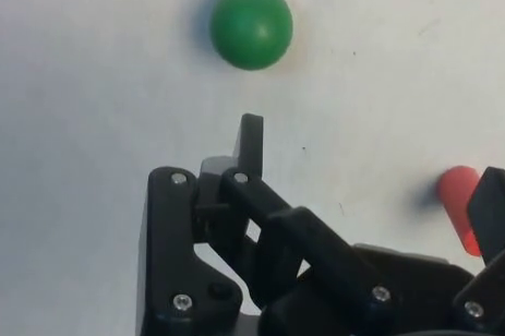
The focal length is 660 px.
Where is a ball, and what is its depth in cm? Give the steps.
Position in the image: (250, 20)
Edges: (211, 26), (291, 26)
Apparent size = 291 - 211 = 80 px
Actual size ≈ 4.1 cm
Distance = focal length * actual size / apparent size = 660 * 4.1 / 80 = 33.8 cm
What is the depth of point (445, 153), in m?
0.433
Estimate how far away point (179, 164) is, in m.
0.423
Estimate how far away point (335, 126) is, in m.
0.415
